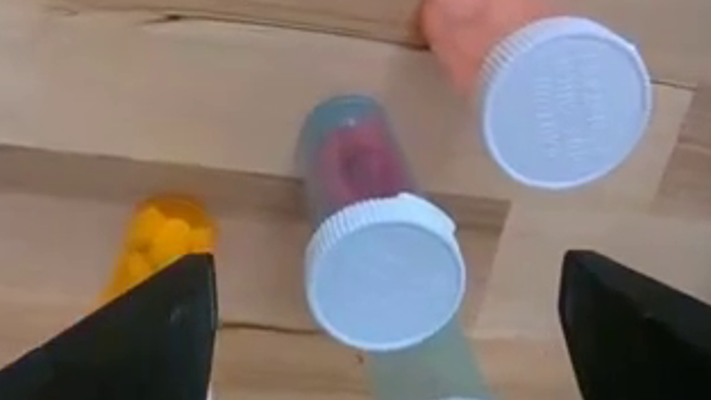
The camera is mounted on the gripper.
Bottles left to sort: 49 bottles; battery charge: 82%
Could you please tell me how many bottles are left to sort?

There are 49 bottles left to sort.

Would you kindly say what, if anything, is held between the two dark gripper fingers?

Nothing appears to be gripped, as the two dark fingers are wide apart.

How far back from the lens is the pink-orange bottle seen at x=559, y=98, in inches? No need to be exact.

Approximately 4 inches.

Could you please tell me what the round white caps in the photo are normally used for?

They are normally used to close containers and keep their contents inside.

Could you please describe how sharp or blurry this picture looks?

The picture looks rather soft and blurry, with fine details hard to make out.

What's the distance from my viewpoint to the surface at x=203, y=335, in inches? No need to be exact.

I'd say 4 inches.

